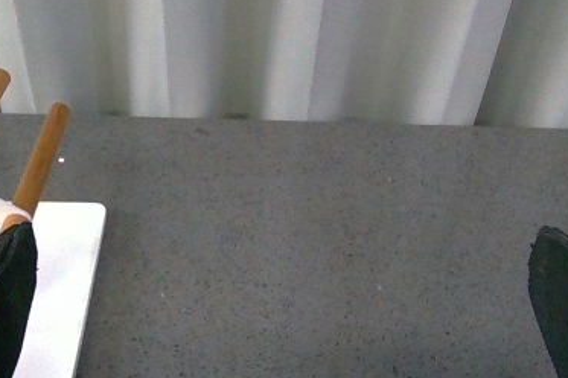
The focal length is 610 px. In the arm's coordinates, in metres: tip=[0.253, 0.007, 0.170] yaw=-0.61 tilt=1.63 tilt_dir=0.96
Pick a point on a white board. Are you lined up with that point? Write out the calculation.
White board: pixel (63, 326)
Going straight down, the gripper lands: below the picture
Error right in the picture ≈ -0.109 m
Error up in the picture ≈ 0.224 m
Picture right, in the arm's axes = (cos(yaw), sin(yaw)) = (cos(-0.61), sin(-0.61)) = (0.820, -0.573)
Picture up, in the arm's axes = (-sin(yaw), cos(yaw)) = (0.573, 0.820)
Move = error right × picture right + error up × picture up = -0.109 × (0.820, -0.573) + 0.224 × (0.573, 0.820) = (0.039, 0.246) m
Goal = tip + move = (0.253, 0.007) + (0.039, 0.246) = (0.292, 0.253) m
Distance to move = √(0.039² + 0.246²) = 0.249 m
Lined up (within 0.02 m)? 0.249 ≥ 0.02, so no
